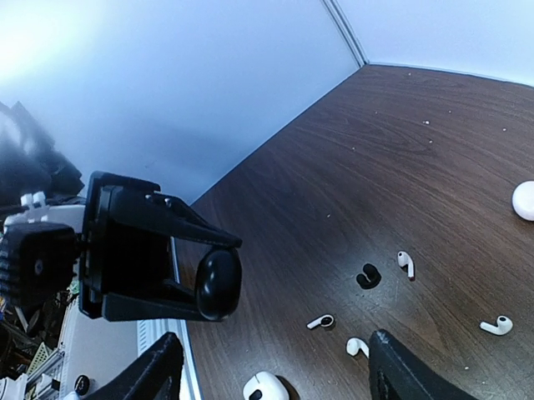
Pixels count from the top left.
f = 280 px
Prompt: If the picture were rotated 270 degrees clockwise, would the white earbud @ 501,325 appear above or below the black earbud @ 370,270?
Response: above

Prompt: If this photo were flipped horizontally, left to right, would the black earbud @ 370,270 be on the left or right side of the white earbud @ 501,325?
Response: right

Prompt: If you set aside whichever of the black earbud @ 370,270 and the white earbud @ 501,325 is farther from the camera, is the white earbud @ 501,325 what remains?
Response: yes

